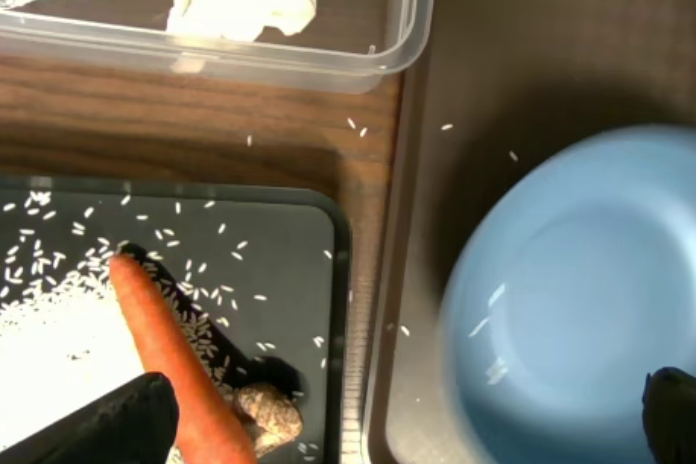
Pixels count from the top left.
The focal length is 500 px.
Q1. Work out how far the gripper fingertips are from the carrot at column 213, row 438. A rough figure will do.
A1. 191 mm.

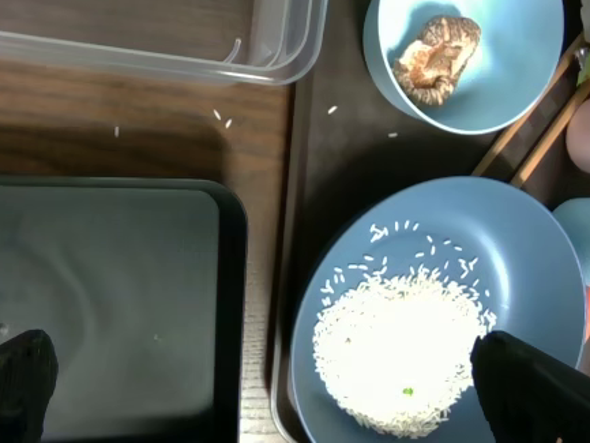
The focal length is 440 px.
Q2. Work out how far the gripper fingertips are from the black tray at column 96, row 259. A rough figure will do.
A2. 192 mm.

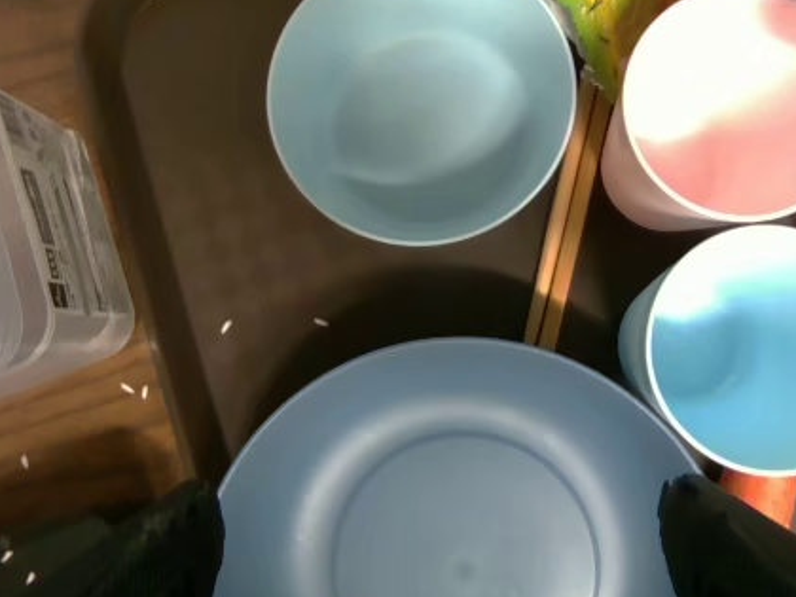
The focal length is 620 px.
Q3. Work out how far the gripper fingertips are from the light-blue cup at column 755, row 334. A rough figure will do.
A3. 203 mm.

